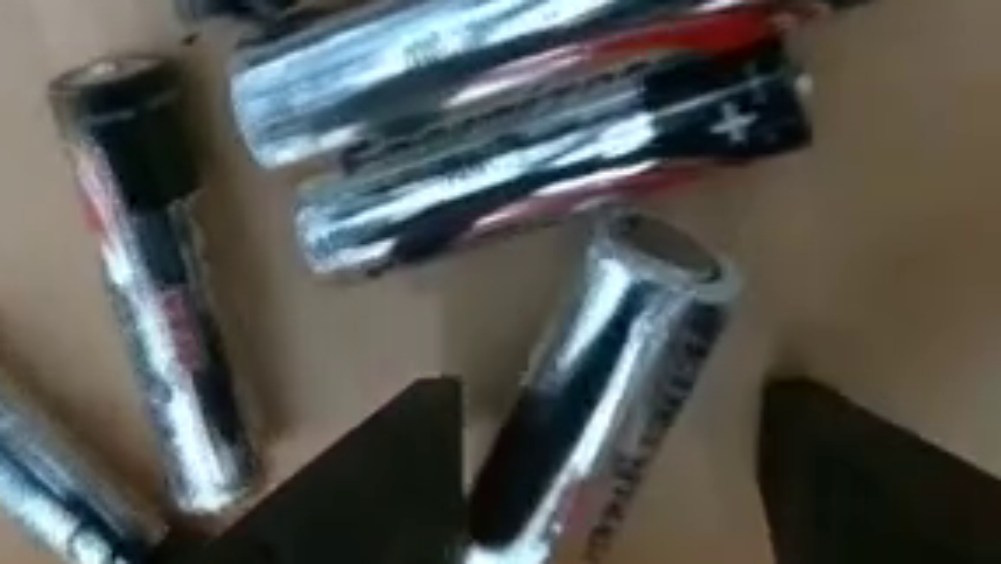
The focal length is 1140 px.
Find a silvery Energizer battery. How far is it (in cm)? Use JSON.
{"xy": [635, 334], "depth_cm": 9.3}
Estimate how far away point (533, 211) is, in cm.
9.3
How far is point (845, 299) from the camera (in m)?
0.10
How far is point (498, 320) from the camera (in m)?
0.11
